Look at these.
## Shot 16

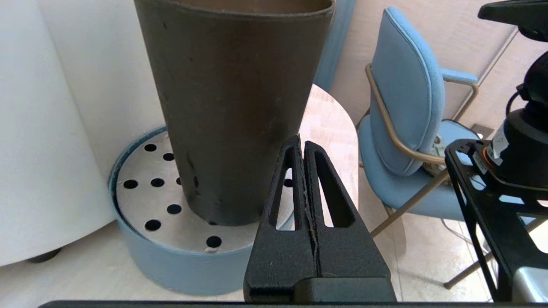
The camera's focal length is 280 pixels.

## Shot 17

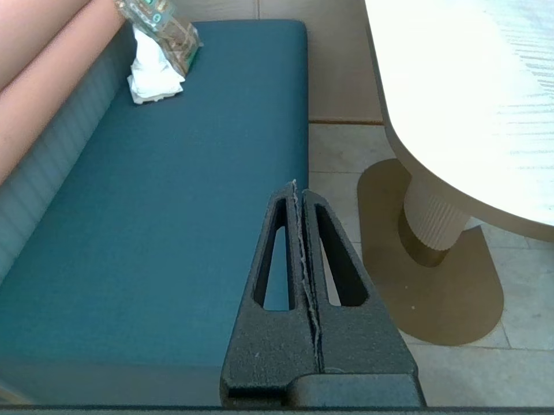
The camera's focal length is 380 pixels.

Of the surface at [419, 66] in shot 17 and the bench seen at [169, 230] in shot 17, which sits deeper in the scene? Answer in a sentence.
The bench seen at [169, 230] in shot 17 lies farther out.

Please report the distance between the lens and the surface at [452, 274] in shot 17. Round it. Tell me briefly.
1.17 m.

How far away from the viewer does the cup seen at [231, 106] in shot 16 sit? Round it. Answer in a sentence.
Its depth is about 0.11 m.

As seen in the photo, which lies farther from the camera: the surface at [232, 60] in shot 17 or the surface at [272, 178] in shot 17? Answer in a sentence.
The surface at [232, 60] in shot 17 is the more distant one.

